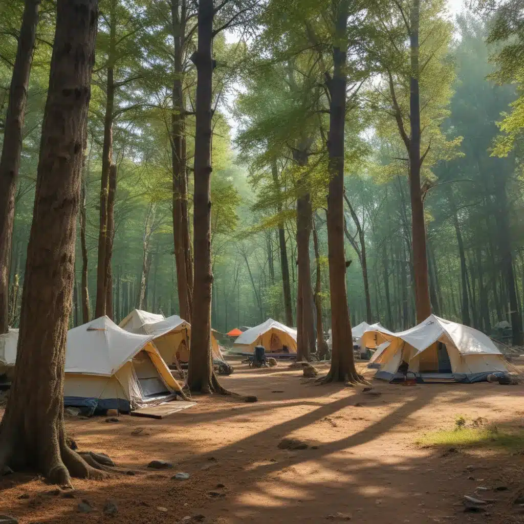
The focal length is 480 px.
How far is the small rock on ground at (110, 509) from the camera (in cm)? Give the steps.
Edges: (110, 501), (110, 516)
True span ~ 10.2 cm
Span in pixels = 516 - 501 = 15 px
Distance = focal length * true span / span in pixels = 480 * 10.2 / 15 = 326.4 cm
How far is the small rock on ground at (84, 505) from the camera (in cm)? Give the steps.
Edges: (77, 508), (92, 508)
True span ~ 10.4 cm
Span in pixels = 92 - 77 = 15 px
Distance = focal length * true span / span in pixels = 480 * 10.4 / 15 = 332.8 cm
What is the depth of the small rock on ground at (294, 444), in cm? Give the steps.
Edges: (278, 443), (308, 446)
True span ~ 34.0 cm
Span in pixels = sqrt((308 - 278)**2 + (446 - 443)**2) = 30 px
Distance = focal length * true span / span in pixels = 480 * 34.0 / 30 = 544.0 cm
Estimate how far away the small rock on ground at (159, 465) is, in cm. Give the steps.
Edges: (147, 463), (172, 466)
True span ~ 23.3 cm
Span in pixels = sqrt((172 - 147)**2 + (466 - 463)**2) = 25 px
Distance = focal length * true span / span in pixels = 480 * 23.3 / 25 = 447.4 cm
